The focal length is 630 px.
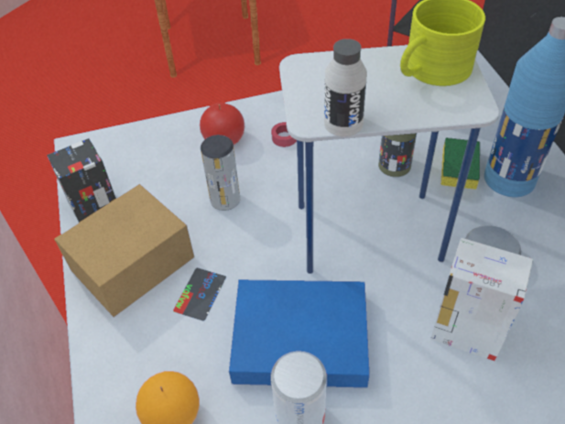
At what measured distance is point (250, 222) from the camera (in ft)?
3.481

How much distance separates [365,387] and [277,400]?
16.0 cm

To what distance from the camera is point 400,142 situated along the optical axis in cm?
105.0

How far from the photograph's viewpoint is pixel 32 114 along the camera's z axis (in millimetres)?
2669

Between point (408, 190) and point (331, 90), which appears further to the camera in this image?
point (408, 190)

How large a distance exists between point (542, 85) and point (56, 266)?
1.733m

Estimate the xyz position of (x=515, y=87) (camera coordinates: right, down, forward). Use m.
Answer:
(0.347, -0.186, 0.940)

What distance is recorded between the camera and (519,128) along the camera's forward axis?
968mm

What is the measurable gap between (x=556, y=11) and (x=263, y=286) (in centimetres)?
67.7

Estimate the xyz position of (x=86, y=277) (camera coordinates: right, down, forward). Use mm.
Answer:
(-288, 97, 926)

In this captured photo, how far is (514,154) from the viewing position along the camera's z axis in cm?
100.7

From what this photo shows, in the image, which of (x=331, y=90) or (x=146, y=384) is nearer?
(x=331, y=90)

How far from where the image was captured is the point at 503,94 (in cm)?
124.7

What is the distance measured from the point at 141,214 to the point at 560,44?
0.654 meters

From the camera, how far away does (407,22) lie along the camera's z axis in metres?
2.545

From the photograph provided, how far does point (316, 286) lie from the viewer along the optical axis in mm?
926

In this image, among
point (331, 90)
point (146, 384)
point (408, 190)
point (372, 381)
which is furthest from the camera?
point (408, 190)

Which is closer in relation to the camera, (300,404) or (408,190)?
(300,404)

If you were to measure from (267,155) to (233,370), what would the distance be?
45.0 centimetres

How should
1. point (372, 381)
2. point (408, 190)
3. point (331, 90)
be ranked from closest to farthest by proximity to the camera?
point (331, 90)
point (372, 381)
point (408, 190)

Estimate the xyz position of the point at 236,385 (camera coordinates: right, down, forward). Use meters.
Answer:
(-0.063, 0.240, 0.874)

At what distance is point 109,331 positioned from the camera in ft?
3.071

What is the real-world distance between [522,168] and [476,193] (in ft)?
0.298
